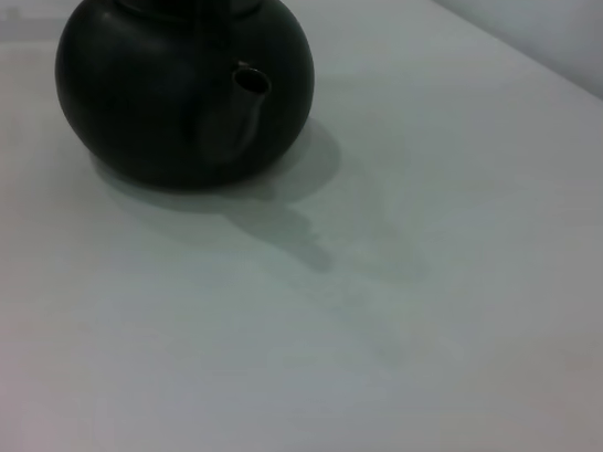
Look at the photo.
[request] what depth is the spot at (20, 48) at
Roughly is fine.
[reply] 0.48 metres.
[request] Please compare the spot at (535, 189) and the spot at (122, 427) and say which is nearer to the camera.
[reply] The spot at (122, 427).
[request] Does the spot at (166, 317) or the spot at (562, 115) sit farther from the camera?
[reply] The spot at (562, 115).
[request] What's nearer the camera in this picture, the spot at (70, 351) or the spot at (414, 165)?
[reply] The spot at (70, 351).
[request] I'd like to know the distance between the spot at (70, 351) and the spot at (562, 115). Roughly is fine.
[reply] 0.35 metres.
